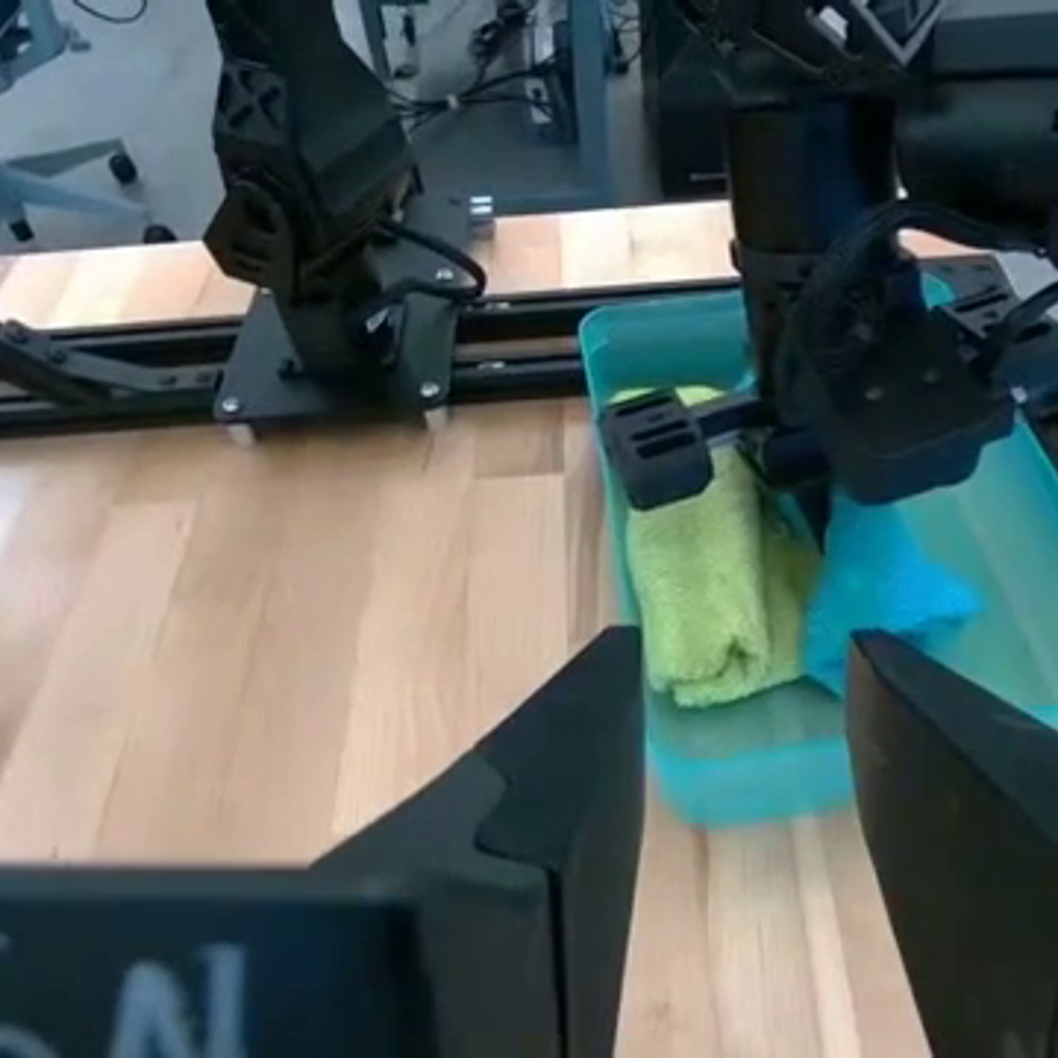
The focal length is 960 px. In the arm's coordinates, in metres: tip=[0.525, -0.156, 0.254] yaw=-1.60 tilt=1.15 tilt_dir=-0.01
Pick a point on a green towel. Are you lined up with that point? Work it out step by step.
Green towel: at (697, 574)
Where the gripper would land if it went straight down: below the image
Offset right in the image ≈ 0.008 m
Offset up in the image ≈ 0.203 m
Image right, in the arm's axes = (cos(yaw), sin(yaw)) = (cos(-1.60), sin(-1.60)) = (-0.029, -1.000)
Image up, in the arm's axes = (-sin(yaw), cos(yaw)) = (1.000, -0.029)
Move = offset right · image right + offset up · image up = 0.008 · (-0.029, -1.000) + 0.203 · (1.000, -0.029) = (0.203, -0.014) m
New position = tip + move = (0.525, -0.156) + (0.203, -0.014) = (0.728, -0.170) m
Length of the move = √(0.203² + (-0.014)²) = 0.203 m
Lined up (within 0.02 m)? 0.203 ≥ 0.02, so no
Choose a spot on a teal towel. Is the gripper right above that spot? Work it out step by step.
Teal towel: at (891, 589)
Where the gripper would land if it went straight down: below the image
Offset right in the image ≈ 0.084 m
Offset up in the image ≈ 0.188 m
Image right, in the arm's axes = (cos(yaw), sin(yaw)) = (cos(-1.60), sin(-1.60)) = (-0.029, -1.000)
Image up, in the arm's axes = (-sin(yaw), cos(yaw)) = (1.000, -0.029)
Move = offset right · image right + offset up · image up = 0.084 · (-0.029, -1.000) + 0.188 · (1.000, -0.029) = (0.186, -0.089) m
New position = tip + move = (0.525, -0.156) + (0.186, -0.089) = (0.711, -0.245) m
Length of the move = √(0.186² + (-0.089)²) = 0.206 m
Lined up (within 0.02 m)? 0.206 ≥ 0.02, so no
